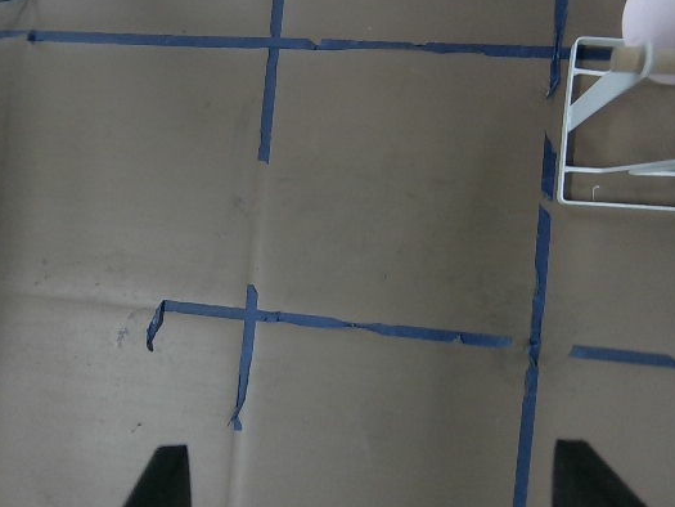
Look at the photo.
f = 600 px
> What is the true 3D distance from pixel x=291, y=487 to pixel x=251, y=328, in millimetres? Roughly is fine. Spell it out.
one hundred forty millimetres
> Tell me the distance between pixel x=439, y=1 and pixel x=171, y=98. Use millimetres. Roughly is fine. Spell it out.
two hundred forty-seven millimetres
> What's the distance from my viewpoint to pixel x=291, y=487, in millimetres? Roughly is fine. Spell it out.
five hundred twenty millimetres
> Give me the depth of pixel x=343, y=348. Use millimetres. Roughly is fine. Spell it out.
five hundred thirteen millimetres
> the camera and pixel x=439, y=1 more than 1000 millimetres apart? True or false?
false
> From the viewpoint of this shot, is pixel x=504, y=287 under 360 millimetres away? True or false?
false
